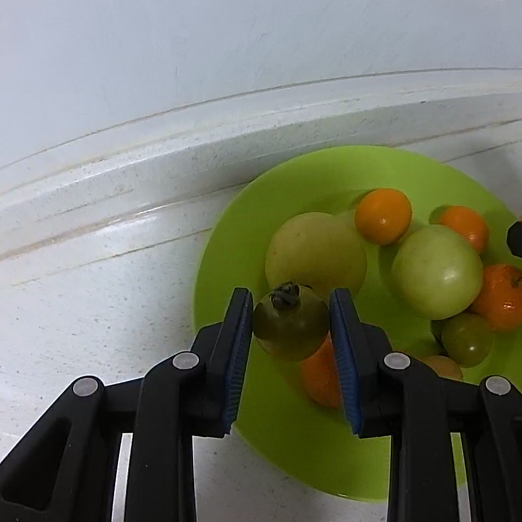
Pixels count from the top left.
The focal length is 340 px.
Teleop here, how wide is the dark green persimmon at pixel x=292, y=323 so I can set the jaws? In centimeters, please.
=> 2.7
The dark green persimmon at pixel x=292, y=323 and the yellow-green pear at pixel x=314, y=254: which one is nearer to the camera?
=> dark green persimmon
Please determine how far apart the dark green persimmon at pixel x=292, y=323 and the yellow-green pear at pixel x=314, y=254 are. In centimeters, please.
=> 4.6
